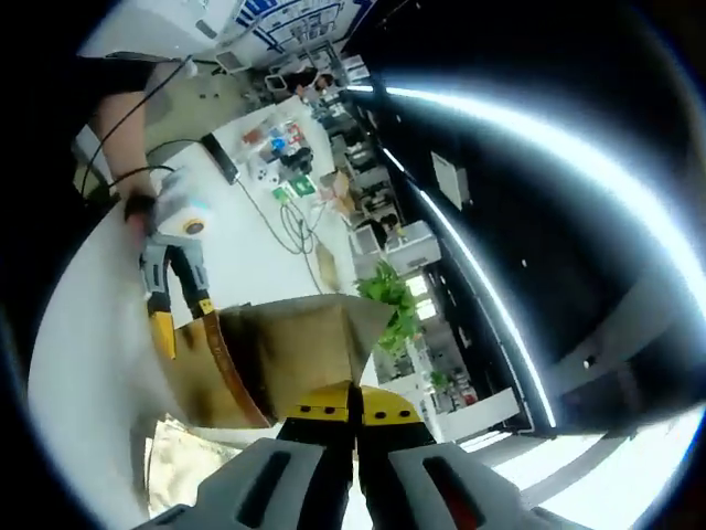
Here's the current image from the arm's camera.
**Question:** How much more distant than point (181,176) is point (543,260)? Answer in inches. Leave out the unit.
**Answer:** 83.0

**Question:** Give me the depth of the plant @ (393,293). Answer in inches. Leave out the unit.
**Answer:** 33.8

**Question:** What's the camera depth reading for the box @ (204,375)? Answer in inches. Leave out the unit.
**Answer:** 7.0

**Question:** What's the camera depth reading for point (485,154)? Answer in inches. Leave out the unit.
**Answer:** 100.6

**Question:** I want to know how far point (414,262) is from the camera. Answer in inches. Leave out the unit.
**Answer:** 219.9

**Question:** Please tell me whether point (299,279) or point (238,404) is farther from the camera.
**Answer:** point (299,279)

**Question:** Could you check if point (467,152) is closer to the camera than 200 inches?
**Answer:** Yes

**Question:** How far would I have to move to get from point (238,404) to the plant @ (393,293) in a straight line? Answer in inches. Leave out the unit.
**Answer:** 28.5

